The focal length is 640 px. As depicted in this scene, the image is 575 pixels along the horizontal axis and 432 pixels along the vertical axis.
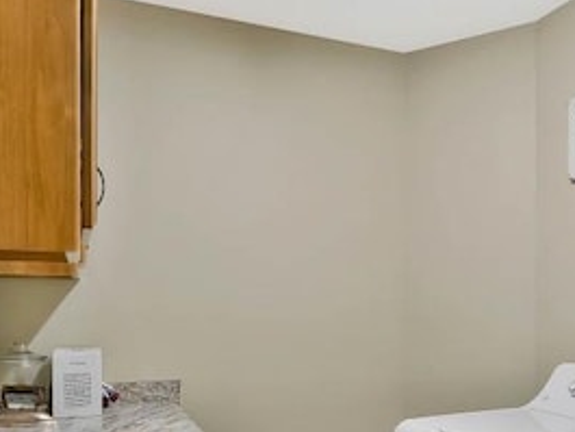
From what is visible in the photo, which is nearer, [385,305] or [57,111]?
[57,111]

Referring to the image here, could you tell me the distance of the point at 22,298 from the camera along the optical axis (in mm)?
2503

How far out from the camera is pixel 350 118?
2.89 meters

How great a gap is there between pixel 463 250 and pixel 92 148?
174cm

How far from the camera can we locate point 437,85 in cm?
286

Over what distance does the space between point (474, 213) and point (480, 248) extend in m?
0.15

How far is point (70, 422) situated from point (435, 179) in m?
1.72

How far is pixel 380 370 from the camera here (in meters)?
2.77

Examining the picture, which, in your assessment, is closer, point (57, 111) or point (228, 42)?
point (57, 111)

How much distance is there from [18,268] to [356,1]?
1.48 m

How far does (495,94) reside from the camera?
8.72 feet

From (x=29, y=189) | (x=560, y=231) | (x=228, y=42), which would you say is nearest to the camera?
(x=29, y=189)

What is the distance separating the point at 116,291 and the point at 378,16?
1.46 m

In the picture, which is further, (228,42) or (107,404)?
(228,42)

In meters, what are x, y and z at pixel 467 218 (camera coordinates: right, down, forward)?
(0.78, 0.01, 2.69)

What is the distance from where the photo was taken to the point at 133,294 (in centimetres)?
258

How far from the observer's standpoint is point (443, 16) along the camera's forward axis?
101 inches

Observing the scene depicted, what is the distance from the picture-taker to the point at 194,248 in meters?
2.66

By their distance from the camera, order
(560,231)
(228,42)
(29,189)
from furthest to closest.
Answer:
(228,42) > (560,231) > (29,189)

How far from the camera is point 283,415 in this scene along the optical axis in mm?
2649

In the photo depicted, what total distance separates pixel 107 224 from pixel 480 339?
1.53 meters

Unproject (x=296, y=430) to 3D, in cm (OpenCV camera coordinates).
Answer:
(4, 91, 265)

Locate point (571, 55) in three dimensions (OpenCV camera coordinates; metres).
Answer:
(1.06, -0.60, 2.34)
